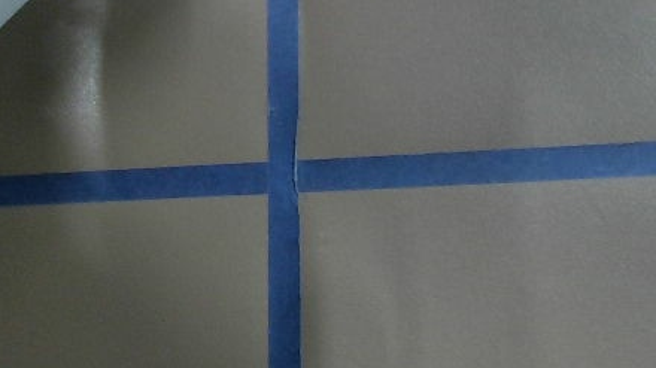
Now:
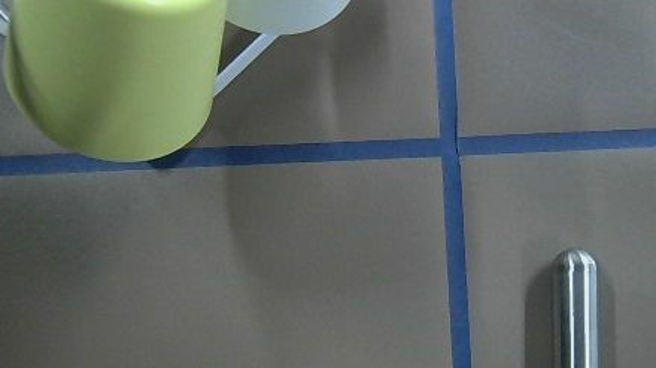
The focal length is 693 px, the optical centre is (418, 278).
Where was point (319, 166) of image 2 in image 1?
[67, 211]
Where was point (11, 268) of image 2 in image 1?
out of view
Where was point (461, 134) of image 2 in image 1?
[302, 156]
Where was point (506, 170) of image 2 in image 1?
[379, 219]
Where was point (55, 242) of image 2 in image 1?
out of view
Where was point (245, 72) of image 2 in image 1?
out of view
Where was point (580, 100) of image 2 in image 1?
[518, 93]
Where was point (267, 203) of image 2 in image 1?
out of view
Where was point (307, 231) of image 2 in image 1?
[40, 320]
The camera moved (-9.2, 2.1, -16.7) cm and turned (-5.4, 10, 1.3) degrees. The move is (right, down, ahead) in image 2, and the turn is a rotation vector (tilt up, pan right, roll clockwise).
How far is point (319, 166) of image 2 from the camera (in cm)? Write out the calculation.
Same point in image 1: (67, 211)
Lens distortion: small
Corrected for the turn = (67, 211) rotated by (5.4, -10, -1.3) degrees = (-111, 143)
Disparity in x = -111 - 319 = -430 px
Pixels from centre = -111 - 418 = -529 px
Depth = (focal length * move right - pixels from centre * move ahead) / disparity = (693 * (-9.2) - (-529) * (-16.7)) / (-430) = (-6375.6 - 8834.3) / (-430) = -15209.9 / (-430) = 35.4 cm
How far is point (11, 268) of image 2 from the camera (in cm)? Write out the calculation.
Same point in image 1: out of view, so can't triangulate
Depth: about 34.5 cm
